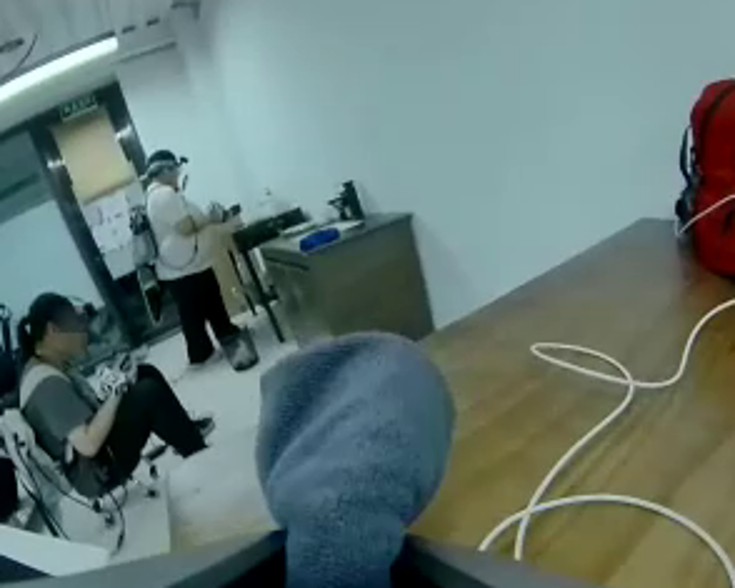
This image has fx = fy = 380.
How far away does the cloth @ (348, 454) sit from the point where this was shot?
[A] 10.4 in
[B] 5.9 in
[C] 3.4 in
[C]
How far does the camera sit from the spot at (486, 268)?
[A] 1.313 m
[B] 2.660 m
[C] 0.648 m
[A]
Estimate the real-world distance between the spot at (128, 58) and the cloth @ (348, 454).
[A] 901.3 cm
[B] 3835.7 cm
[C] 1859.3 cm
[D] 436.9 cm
[D]
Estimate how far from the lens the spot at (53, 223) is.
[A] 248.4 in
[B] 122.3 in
[B]
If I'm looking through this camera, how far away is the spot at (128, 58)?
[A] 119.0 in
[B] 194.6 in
[A]
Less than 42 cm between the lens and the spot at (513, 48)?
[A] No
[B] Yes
[A]
